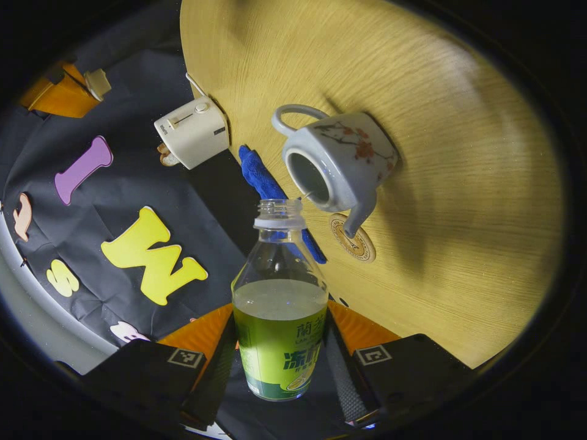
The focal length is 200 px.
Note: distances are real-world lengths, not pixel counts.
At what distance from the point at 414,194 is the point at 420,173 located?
22 mm

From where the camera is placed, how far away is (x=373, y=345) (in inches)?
2.86

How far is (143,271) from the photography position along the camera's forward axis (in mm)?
492

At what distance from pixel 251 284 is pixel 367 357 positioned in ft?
0.247

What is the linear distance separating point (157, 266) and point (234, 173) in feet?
1.436

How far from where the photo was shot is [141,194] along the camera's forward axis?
1.527ft

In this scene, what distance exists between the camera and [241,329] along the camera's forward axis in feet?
0.317

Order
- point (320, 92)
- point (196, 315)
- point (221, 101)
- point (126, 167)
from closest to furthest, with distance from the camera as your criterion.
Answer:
point (320, 92)
point (221, 101)
point (126, 167)
point (196, 315)

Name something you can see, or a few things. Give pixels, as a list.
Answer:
- white flowered teapot (345, 162)
- green-labelled water bottle (280, 343)
- round coaster (353, 241)
- pale teapot lid (97, 83)

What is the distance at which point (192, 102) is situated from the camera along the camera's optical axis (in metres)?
0.333

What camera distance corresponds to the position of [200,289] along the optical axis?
1.893ft

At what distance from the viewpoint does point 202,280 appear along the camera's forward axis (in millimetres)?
574

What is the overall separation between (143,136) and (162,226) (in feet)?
1.139

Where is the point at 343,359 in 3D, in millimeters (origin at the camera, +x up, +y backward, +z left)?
(-73, -66, -25)

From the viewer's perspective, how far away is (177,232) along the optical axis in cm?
52.5

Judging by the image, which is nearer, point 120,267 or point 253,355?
point 253,355

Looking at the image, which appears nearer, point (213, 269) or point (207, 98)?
point (207, 98)

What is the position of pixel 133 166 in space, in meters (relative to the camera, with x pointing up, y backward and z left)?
(0.201, -0.442, 0.508)
